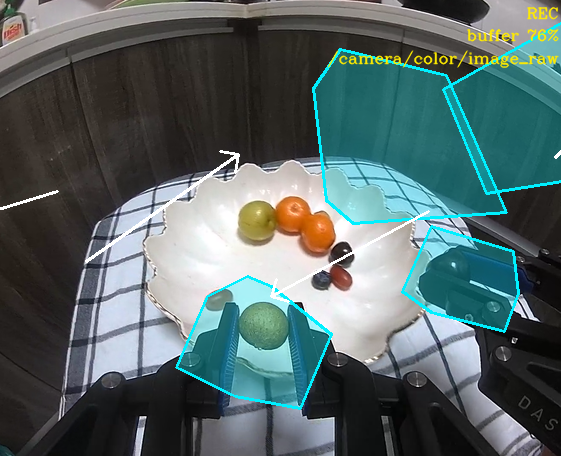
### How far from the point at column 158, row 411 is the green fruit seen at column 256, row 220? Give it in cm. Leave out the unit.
25.7

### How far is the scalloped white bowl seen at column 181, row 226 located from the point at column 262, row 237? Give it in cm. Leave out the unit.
9.6

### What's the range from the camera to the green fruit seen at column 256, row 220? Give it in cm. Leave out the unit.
30.1

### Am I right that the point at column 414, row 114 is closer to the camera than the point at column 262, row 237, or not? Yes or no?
no

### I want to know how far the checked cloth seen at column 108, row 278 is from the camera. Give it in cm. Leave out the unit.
27.3

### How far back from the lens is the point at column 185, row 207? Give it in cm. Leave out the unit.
29.7

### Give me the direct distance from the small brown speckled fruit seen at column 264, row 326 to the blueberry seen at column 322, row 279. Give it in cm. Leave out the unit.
17.2

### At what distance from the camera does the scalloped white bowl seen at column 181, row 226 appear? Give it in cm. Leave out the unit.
28.6

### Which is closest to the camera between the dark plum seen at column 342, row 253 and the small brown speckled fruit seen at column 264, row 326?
small brown speckled fruit

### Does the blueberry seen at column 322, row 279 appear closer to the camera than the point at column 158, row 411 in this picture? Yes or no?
no

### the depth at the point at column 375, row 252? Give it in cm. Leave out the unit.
30.1

